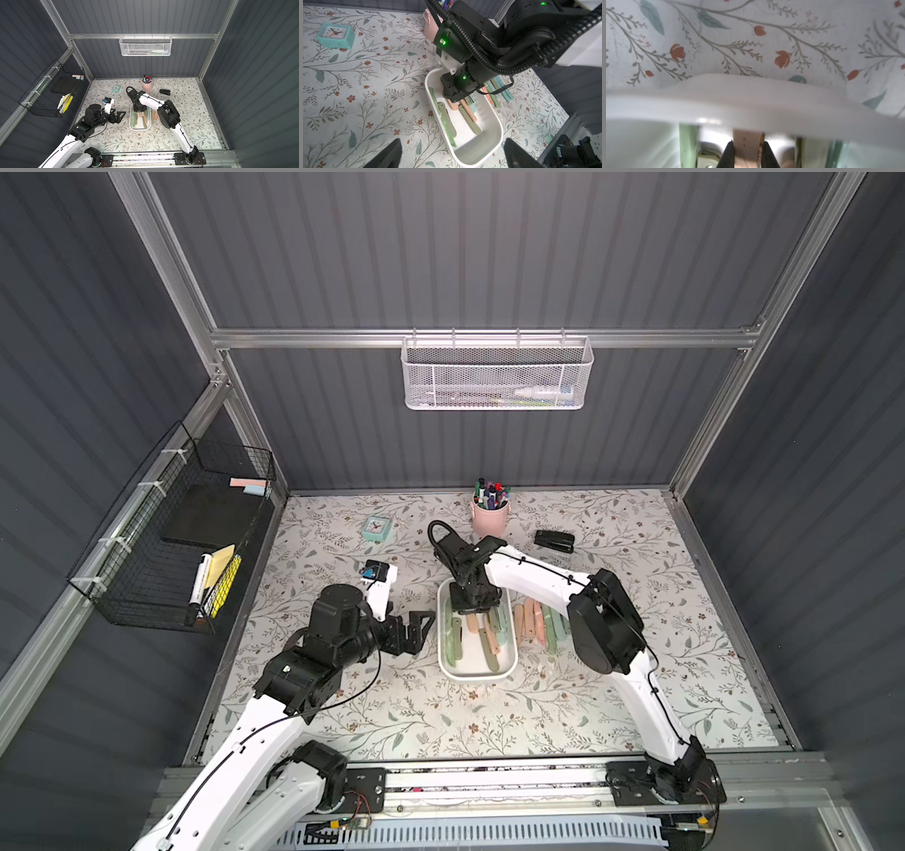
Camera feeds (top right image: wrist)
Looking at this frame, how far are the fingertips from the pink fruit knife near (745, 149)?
1.2 cm
